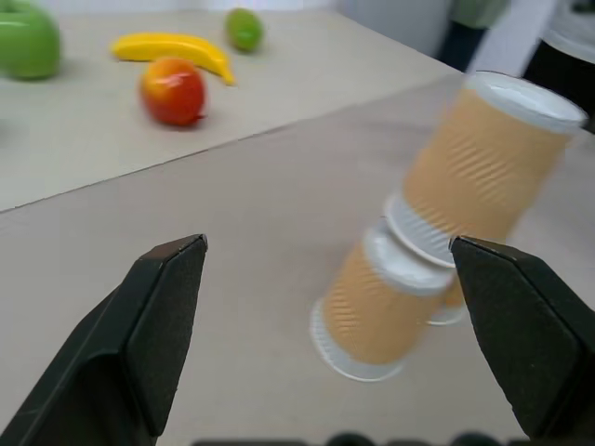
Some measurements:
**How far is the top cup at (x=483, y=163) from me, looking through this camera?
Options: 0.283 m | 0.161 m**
0.161 m

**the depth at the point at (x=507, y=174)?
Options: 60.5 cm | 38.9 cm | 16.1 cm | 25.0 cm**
16.1 cm

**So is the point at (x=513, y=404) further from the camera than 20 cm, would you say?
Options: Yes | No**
No

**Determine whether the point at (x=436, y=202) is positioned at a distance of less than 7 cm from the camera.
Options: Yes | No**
No

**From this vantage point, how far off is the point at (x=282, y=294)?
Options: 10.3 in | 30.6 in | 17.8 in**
10.3 in

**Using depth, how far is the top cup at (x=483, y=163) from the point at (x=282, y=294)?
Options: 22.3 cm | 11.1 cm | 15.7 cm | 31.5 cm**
15.7 cm

